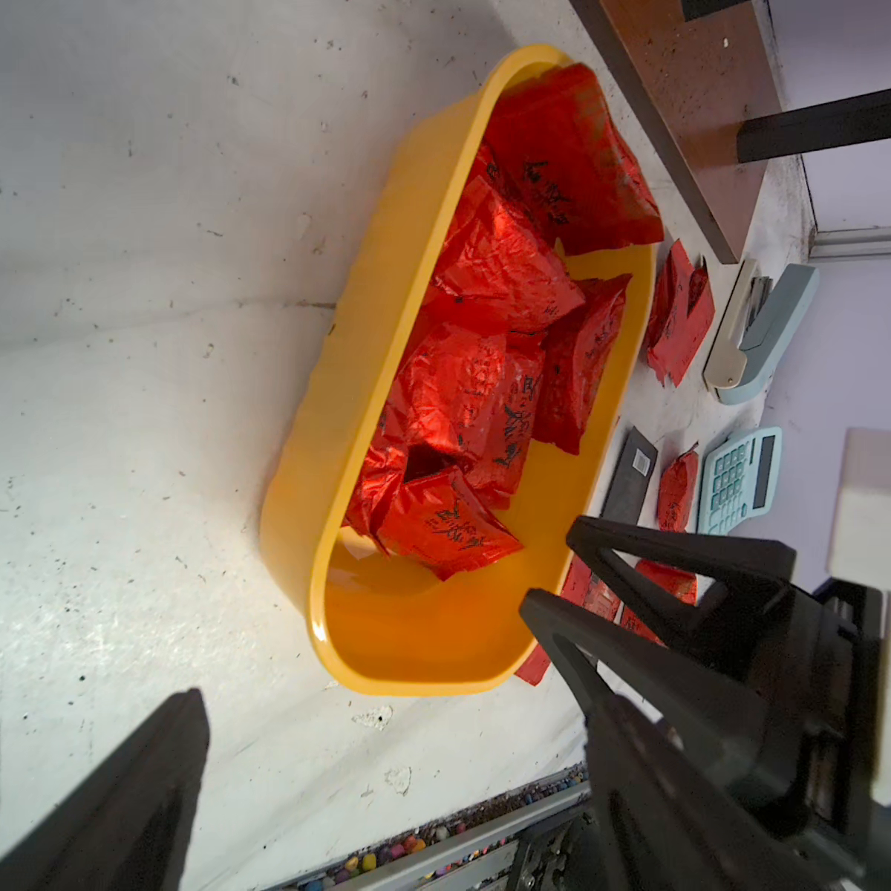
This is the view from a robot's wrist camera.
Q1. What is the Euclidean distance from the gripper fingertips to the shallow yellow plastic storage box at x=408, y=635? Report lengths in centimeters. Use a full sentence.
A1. Measured from the fingertips, the shallow yellow plastic storage box at x=408, y=635 is 15.3 centimeters away.

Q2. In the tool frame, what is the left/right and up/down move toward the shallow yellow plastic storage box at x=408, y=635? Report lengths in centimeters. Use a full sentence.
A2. In the gripper frame, pointing the fingers straight at the shallow yellow plastic storage box at x=408, y=635 calls for a shift of 0.2 centimeters to the right and 10.1 centimeters down.

